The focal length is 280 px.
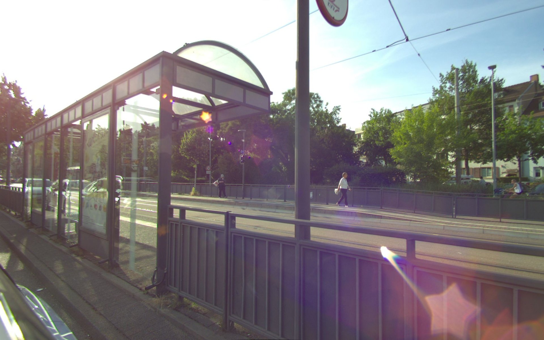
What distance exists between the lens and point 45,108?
48.4 ft

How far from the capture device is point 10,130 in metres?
14.3

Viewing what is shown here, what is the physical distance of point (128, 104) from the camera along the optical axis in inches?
162

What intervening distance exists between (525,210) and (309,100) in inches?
466

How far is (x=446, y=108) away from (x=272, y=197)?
29.2 meters

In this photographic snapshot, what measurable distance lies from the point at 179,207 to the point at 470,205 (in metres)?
13.7

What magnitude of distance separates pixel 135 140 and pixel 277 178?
29375 mm

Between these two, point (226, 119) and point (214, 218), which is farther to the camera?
point (214, 218)

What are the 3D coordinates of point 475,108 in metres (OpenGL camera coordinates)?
(24.86, 7.09, -33.85)

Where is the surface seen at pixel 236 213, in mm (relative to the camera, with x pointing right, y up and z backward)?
(-1448, -2025, -13186)

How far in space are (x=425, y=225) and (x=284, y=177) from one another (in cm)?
2326

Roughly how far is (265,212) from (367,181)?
43.2 feet

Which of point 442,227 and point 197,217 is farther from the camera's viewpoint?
point 197,217

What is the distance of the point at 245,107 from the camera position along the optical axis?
477 centimetres

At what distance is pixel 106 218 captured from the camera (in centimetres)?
883

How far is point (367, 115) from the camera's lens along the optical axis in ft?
107

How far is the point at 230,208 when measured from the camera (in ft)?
50.5

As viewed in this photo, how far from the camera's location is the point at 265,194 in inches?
701

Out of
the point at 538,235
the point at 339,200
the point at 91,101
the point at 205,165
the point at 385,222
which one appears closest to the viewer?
the point at 91,101

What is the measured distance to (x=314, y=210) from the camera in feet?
40.1

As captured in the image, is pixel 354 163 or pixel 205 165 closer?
pixel 354 163

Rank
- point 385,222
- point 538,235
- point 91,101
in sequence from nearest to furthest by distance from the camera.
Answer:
point 91,101 < point 538,235 < point 385,222

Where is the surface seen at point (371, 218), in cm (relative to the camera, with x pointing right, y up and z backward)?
(388, -177, -1053)
